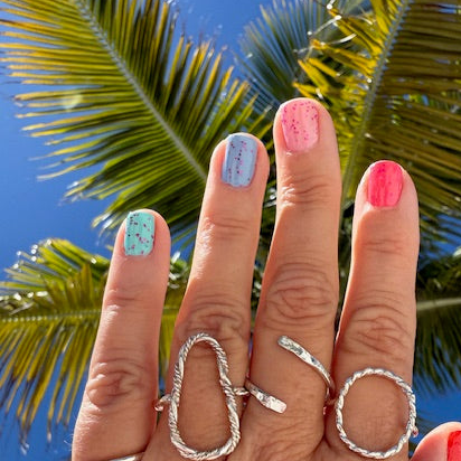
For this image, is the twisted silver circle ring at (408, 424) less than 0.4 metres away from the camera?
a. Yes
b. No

a. Yes

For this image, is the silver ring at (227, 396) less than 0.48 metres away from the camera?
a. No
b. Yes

b. Yes

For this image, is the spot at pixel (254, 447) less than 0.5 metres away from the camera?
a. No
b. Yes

b. Yes

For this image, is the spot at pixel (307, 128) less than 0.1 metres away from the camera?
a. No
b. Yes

a. No

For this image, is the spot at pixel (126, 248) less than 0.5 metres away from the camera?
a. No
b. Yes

b. Yes

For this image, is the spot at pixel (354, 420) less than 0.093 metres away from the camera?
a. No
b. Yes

a. No

